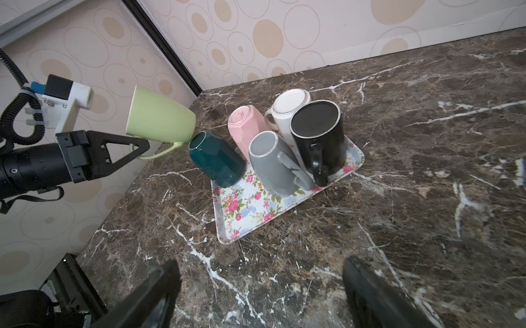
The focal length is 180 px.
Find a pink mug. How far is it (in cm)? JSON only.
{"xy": [247, 122], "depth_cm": 34.0}
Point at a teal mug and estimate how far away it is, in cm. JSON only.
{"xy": [212, 155], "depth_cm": 35.1}
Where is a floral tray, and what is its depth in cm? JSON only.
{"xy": [245, 205], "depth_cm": 37.1}
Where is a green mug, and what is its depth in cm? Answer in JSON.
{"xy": [161, 120], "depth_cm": 31.4}
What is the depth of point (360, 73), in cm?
45.0
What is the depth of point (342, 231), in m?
0.273
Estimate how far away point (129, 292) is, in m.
0.382
